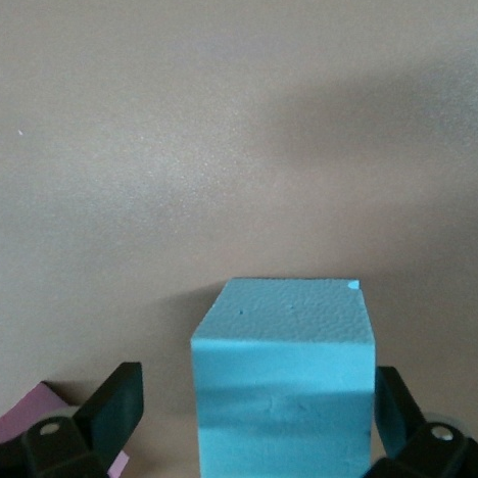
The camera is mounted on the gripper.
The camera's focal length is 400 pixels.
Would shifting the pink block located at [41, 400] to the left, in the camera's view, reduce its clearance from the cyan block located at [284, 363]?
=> no
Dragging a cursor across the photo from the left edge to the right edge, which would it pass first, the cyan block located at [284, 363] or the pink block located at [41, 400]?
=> the pink block
